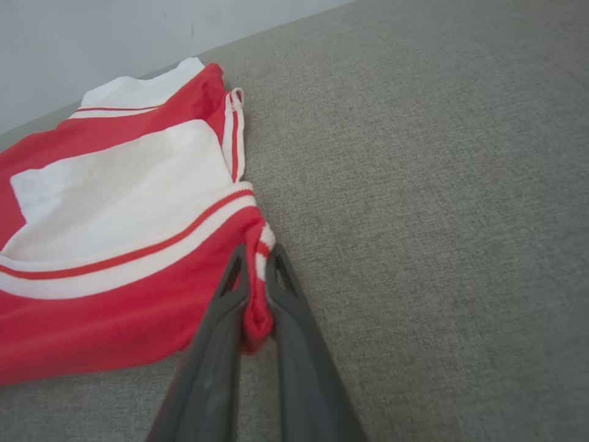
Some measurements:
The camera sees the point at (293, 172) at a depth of 0.159 m.
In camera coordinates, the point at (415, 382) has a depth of 0.090 m.
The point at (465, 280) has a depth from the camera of 0.107 m.
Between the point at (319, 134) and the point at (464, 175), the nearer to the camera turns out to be the point at (464, 175).
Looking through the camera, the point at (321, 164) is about 0.158 m away.
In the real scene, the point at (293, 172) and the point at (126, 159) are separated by 0.099 m, point to point.
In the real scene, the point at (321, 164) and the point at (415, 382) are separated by 0.106 m, point to point.
